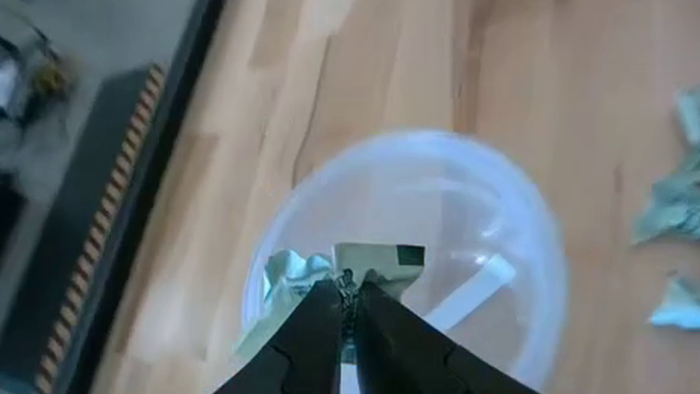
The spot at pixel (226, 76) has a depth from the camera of 391 millimeters.
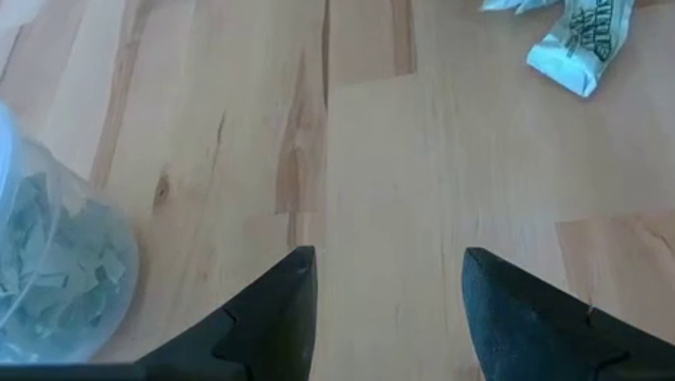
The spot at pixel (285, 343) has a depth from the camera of 75 millimeters.
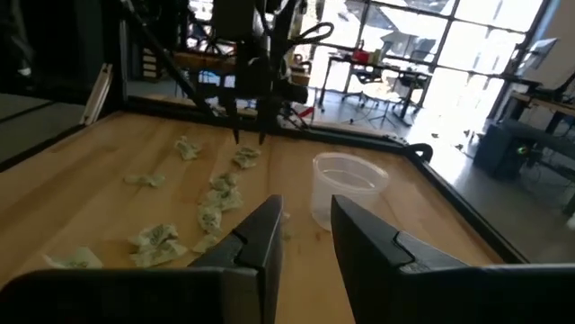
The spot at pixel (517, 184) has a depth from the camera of 3041 millimeters.
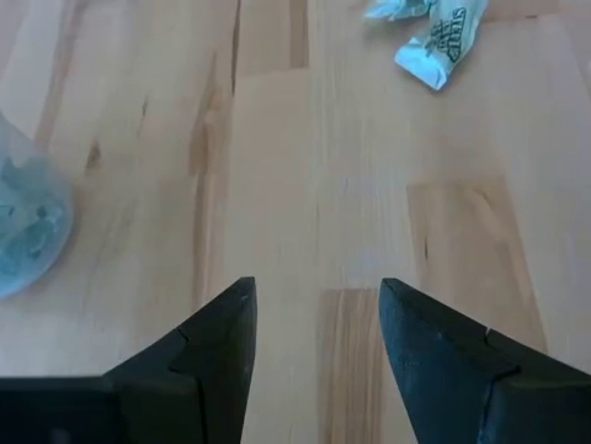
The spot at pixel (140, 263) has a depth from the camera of 194 millimeters.
